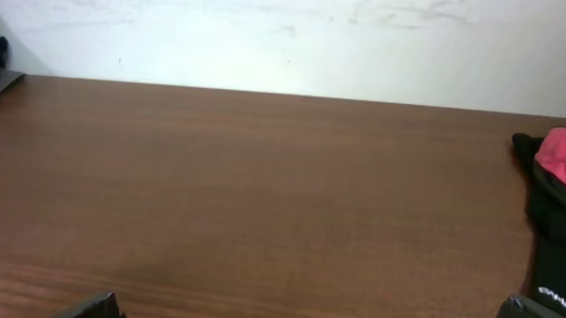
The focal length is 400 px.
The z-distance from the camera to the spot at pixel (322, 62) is 59.3cm.
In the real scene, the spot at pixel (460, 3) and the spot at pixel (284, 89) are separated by 27.4cm, point to point.
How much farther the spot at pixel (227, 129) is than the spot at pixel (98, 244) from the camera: 18.1cm.
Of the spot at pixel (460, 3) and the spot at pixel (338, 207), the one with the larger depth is the spot at pixel (460, 3).
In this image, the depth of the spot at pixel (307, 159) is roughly 46.9cm.
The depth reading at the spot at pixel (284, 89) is 62.5cm.
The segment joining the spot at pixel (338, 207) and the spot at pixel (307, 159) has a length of 9.2cm.
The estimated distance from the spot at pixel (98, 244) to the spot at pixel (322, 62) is 39.0cm.
